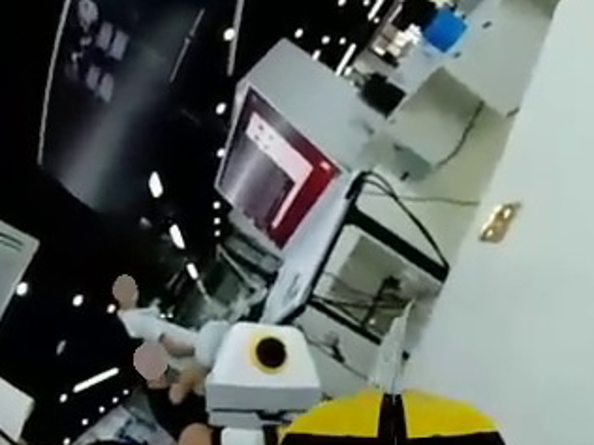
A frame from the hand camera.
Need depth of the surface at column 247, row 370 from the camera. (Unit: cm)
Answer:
25.7 centimetres.
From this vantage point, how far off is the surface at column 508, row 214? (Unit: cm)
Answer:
47.3 centimetres.
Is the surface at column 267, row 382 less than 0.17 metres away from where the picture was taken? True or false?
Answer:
False.
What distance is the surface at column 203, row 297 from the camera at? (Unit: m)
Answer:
5.001 metres.
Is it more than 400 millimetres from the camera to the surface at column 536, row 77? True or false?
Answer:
True.
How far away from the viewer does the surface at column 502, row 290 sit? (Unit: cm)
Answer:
38.9 centimetres.
